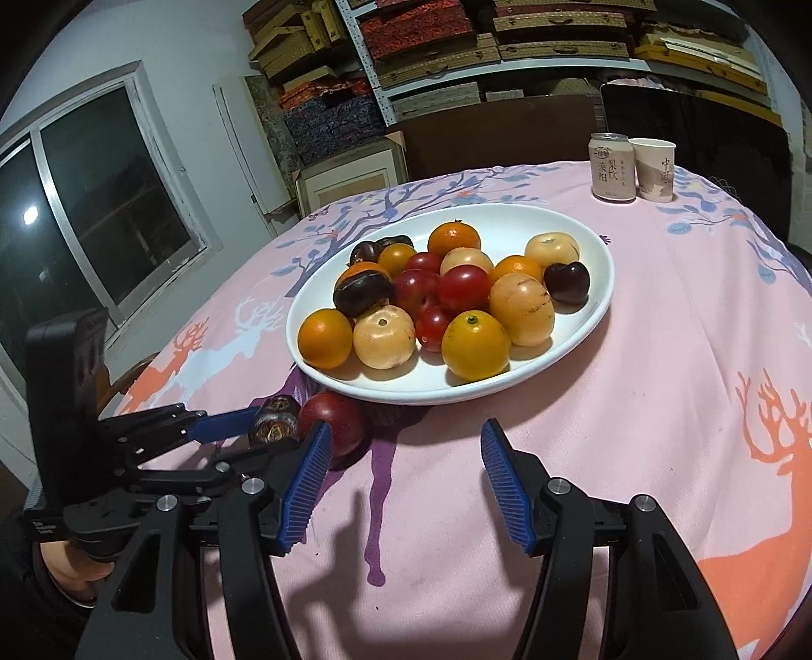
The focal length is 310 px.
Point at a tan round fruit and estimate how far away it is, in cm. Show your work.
Pixel: (520, 301)
Edges: (501, 277), (546, 339)
Apparent size = √((546 - 501)² + (339 - 277)²) = 77 px
Physical size ≈ 4.2 cm
Depth = focal length · physical size / apparent size = 310 · 4.2 / 77 = 16.9 cm
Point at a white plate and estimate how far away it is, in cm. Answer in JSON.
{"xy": [506, 228], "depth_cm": 28.7}
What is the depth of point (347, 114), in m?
1.221
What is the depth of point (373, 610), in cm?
10.1
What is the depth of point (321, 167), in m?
1.364
